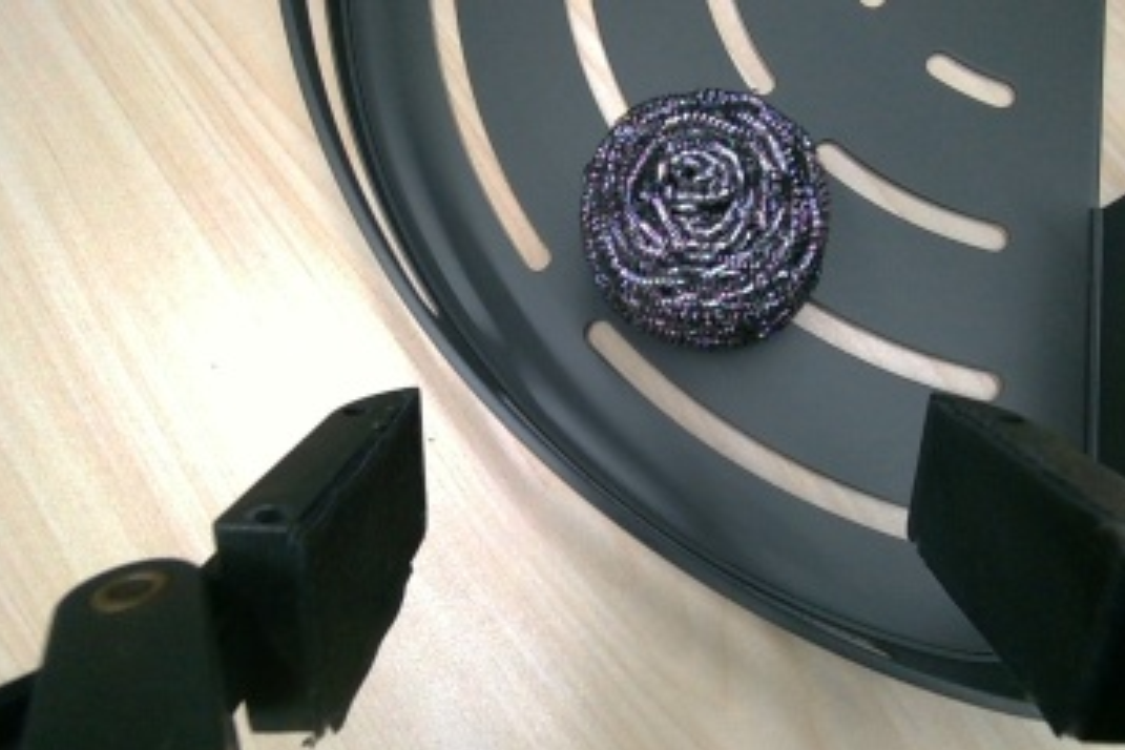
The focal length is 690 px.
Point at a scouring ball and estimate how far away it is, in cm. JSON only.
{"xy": [707, 215], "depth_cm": 15.0}
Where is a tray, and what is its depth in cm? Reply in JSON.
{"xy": [946, 130], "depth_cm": 18.7}
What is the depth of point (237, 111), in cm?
20.5
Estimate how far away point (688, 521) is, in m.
0.18
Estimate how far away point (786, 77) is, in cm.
19.3
